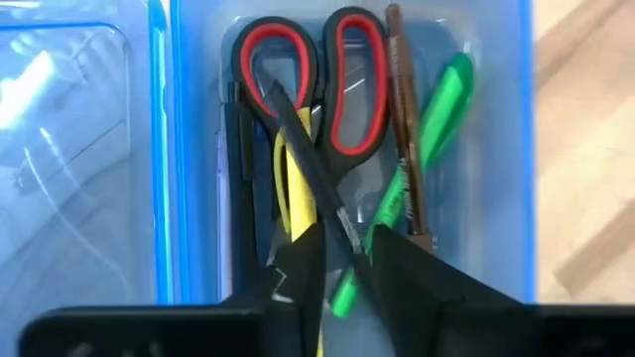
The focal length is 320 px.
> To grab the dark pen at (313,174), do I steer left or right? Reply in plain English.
The lateral correction needed for the dark pen at (313,174) is to the left.
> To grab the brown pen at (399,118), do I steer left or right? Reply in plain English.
The lateral correction needed for the brown pen at (399,118) is to the right.
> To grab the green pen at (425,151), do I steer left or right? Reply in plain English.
The lateral correction needed for the green pen at (425,151) is to the right.
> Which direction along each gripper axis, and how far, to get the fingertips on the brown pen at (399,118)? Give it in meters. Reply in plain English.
In the gripper frame, the offset from the fingertips to the brown pen at (399,118) is 0.026 m to the right, 0.032 m up and 0.053 m forward.
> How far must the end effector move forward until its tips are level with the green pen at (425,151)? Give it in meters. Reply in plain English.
Along the tool axis, the green pen at (425,151) sits beyond the tool tip by 0.053 m.
